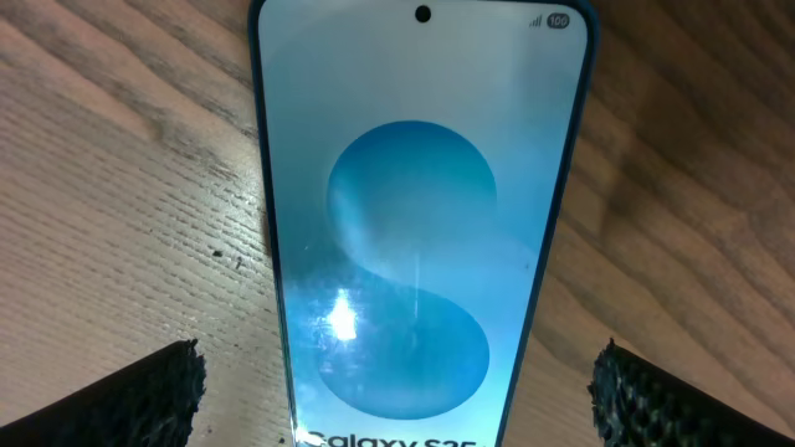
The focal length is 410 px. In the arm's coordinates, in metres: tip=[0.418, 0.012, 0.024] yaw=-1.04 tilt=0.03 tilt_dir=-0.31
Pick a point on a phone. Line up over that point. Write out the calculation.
Phone: at (420, 94)
Where the gripper would land: (395, 302)
Error right in the image ≈ 0.005 m
Error up in the image ≈ 0.058 m
Image right, in the arm's axes = (cos(yaw), sin(yaw)) = (cos(-1.04), sin(-1.04)) = (0.506, -0.862)
Image up, in the arm's axes = (-sin(yaw), cos(yaw)) = (0.862, 0.506)
Move = error right · image right + error up · image up = 0.005 · (0.506, -0.862) + 0.058 · (0.862, 0.506) = (0.053, 0.025) m
New position = tip + move = (0.418, 0.012) + (0.053, 0.025) = (0.471, 0.037) m
Length of the move = √(0.053² + 0.025²) = 0.059 m
Lined up before moving (within 0.02 m)? 0.059 ≥ 0.02, so no
